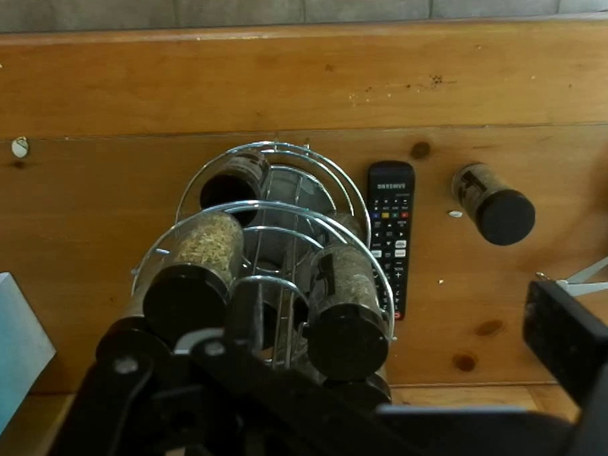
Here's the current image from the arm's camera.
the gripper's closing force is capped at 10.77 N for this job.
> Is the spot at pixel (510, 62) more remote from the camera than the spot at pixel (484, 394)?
No
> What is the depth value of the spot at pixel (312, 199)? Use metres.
0.469 metres
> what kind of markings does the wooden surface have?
it has a few dark brown knots scattered across the wood.
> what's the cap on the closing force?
10.77 N
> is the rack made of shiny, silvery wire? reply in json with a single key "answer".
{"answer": "yes"}
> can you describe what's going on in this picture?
a wire rack holding several dark-capped jars stands on a wooden surface, with a black remote beside it and another jar off to the right. dark gripper parts show along the bottom, and some grey tiles are visible at the top.
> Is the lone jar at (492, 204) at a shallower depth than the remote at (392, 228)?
Yes
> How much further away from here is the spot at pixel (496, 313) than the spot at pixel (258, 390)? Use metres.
0.432 metres
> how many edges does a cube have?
12 edges
